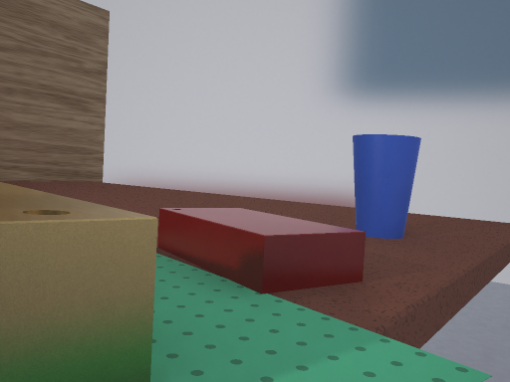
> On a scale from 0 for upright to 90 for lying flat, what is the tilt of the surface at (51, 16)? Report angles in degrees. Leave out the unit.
0
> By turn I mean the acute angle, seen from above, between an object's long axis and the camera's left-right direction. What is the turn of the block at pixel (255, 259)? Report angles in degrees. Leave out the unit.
56
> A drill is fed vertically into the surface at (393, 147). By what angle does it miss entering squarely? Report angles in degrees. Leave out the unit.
84
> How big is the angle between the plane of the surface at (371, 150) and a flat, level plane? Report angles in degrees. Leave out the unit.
84
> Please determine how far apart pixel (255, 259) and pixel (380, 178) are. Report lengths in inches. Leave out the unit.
10.9
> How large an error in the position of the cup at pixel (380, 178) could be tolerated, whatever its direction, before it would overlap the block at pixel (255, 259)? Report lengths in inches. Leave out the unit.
6.4
